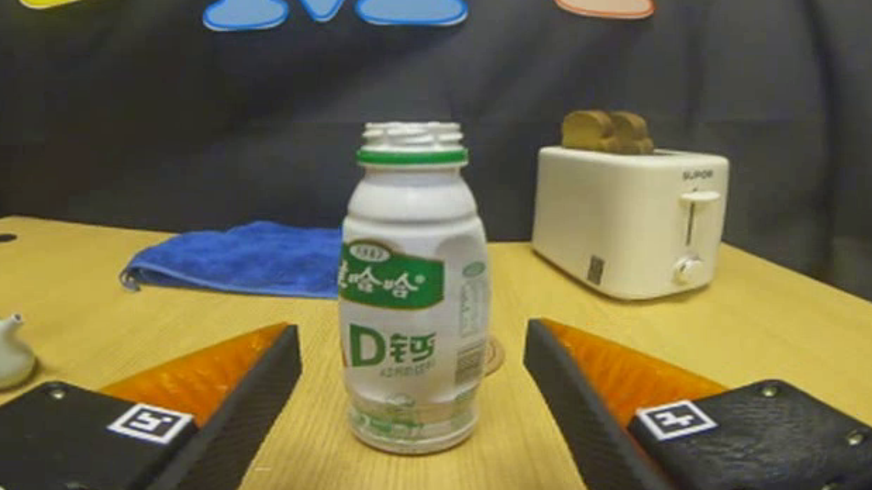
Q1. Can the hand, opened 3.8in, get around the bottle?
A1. Yes

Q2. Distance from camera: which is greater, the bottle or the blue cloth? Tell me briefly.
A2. The blue cloth is more distant.

